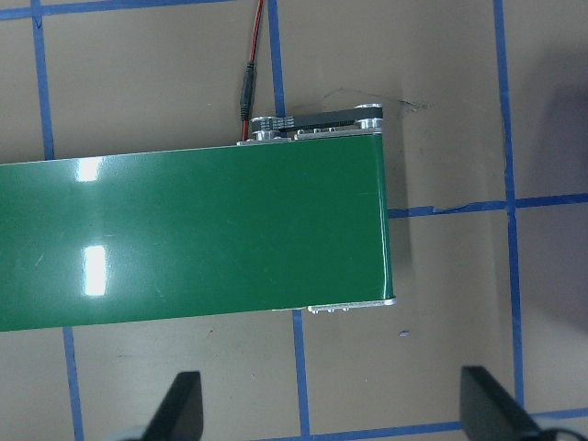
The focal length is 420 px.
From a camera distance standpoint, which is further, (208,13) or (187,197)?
(208,13)

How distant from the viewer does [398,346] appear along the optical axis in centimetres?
46.0

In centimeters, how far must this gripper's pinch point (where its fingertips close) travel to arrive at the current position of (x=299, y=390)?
32.6

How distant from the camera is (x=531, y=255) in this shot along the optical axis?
45.8 centimetres

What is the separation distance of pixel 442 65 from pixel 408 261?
209 mm

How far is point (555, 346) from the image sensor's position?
465mm

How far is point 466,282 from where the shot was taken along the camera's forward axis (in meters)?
0.458

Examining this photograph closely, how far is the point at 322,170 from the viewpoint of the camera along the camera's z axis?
0.380m

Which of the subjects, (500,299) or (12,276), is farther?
(500,299)

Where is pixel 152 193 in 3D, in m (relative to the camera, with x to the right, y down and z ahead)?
(-0.131, -0.022, 0.378)

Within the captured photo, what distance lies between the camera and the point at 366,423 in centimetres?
46.4

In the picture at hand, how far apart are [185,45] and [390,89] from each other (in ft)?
0.713

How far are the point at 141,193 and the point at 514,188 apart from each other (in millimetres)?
378

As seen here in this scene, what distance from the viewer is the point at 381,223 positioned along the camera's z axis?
0.384m

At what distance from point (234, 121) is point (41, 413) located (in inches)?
14.78

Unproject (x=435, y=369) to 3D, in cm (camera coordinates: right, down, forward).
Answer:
(14.9, 16.6, 46.2)

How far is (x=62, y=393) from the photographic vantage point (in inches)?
17.82

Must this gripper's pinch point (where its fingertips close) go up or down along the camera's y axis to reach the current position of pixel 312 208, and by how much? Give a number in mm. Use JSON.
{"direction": "up", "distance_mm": 69}

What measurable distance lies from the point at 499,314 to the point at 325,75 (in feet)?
1.040

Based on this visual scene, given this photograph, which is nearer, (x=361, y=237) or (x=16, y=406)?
(x=361, y=237)

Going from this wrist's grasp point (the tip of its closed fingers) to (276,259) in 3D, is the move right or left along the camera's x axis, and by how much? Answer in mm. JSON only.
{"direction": "left", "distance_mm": 32}

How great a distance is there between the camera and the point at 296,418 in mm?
461

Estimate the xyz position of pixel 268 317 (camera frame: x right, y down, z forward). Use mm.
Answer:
(-33, 107, 454)

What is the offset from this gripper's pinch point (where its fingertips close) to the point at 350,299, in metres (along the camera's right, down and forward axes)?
(0.036, 0.015, 0.227)

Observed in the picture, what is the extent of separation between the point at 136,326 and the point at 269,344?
14.3 cm
